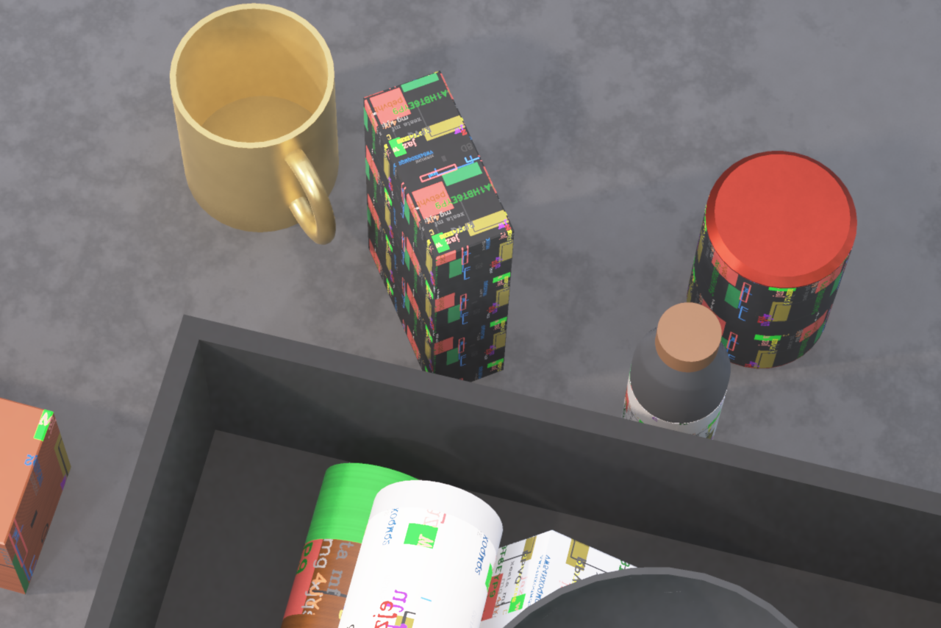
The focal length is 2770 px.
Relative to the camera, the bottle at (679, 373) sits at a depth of 1.30 metres.
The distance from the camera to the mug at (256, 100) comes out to 1.48 metres.
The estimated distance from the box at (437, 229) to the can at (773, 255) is 0.17 metres.
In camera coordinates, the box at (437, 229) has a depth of 1.27 metres.
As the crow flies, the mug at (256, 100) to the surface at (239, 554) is 0.26 metres.
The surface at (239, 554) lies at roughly 1.38 metres from the camera.
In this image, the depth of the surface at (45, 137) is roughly 1.48 metres.
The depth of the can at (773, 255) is 1.33 metres.
